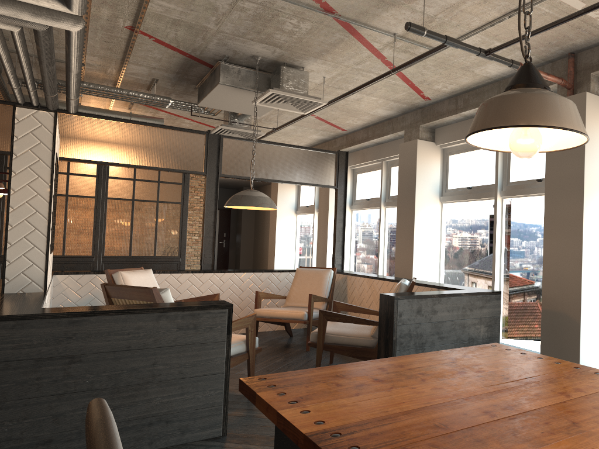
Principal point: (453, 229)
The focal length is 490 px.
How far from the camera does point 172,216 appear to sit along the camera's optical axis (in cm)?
749

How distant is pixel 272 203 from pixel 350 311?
52.6 inches

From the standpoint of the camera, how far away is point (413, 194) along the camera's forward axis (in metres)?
6.63

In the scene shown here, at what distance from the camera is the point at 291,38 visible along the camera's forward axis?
447 centimetres

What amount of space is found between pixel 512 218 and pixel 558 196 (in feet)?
4.19

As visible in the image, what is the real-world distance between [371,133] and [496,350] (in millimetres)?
6180

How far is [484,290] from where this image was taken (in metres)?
4.54

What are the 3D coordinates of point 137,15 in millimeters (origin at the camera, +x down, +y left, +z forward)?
(-1805, 2671, 4104)

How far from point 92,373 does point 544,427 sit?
2.63 m

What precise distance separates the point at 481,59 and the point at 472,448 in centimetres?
435

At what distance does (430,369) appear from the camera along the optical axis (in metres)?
1.78

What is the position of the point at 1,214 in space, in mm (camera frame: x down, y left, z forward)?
(-195, 5834, 6275)

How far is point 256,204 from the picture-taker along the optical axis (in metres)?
4.71

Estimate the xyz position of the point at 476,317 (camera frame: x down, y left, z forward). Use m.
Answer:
(0.79, -0.21, 4.37)

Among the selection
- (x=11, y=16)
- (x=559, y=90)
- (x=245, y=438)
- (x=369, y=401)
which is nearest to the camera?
(x=369, y=401)

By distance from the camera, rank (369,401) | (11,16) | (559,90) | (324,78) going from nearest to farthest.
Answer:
(369,401) → (11,16) → (559,90) → (324,78)

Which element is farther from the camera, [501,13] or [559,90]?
[559,90]

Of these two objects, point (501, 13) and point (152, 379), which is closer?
point (152, 379)

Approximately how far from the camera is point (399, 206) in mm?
6910

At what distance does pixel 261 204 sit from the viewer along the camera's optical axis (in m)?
4.74

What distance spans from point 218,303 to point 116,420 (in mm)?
811

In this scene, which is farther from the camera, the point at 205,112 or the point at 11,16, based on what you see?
the point at 205,112

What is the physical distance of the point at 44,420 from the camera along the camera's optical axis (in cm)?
252
